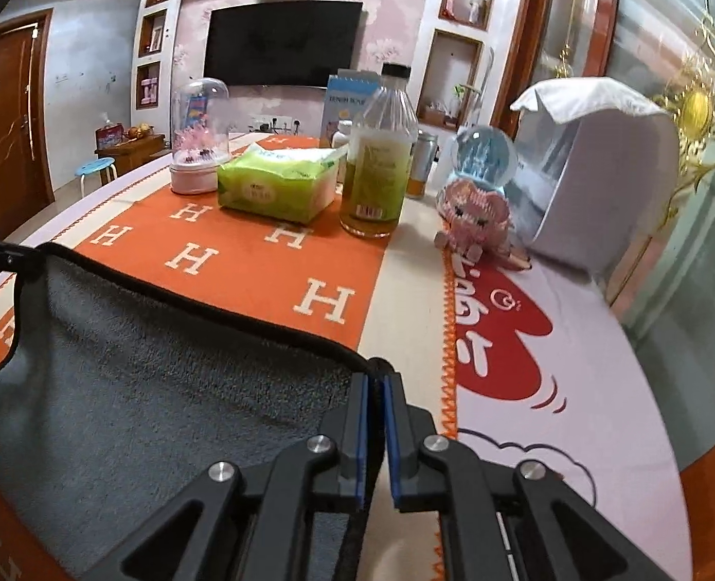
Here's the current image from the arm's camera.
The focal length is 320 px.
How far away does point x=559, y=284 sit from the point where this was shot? 14.5 in
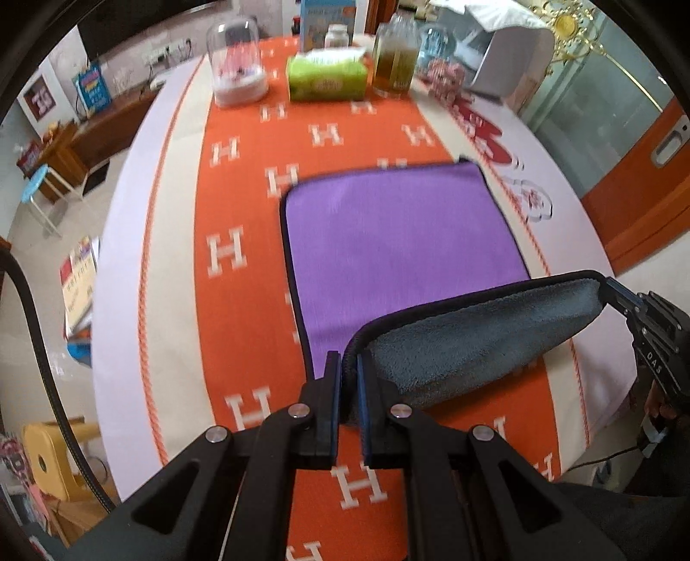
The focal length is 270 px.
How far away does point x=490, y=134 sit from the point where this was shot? 15.9 in
